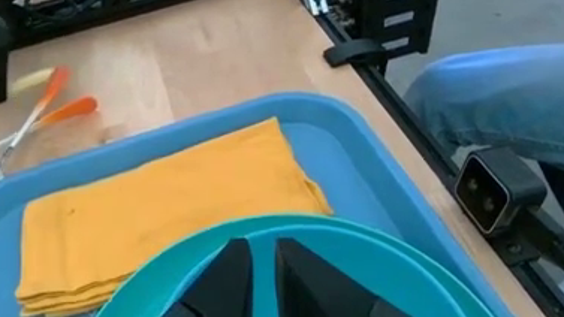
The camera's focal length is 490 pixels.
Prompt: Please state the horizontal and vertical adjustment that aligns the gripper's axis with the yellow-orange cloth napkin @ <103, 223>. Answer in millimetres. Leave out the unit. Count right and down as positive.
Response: [-97, 117]

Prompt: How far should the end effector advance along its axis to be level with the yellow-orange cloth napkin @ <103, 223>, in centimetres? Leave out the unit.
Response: 25.2

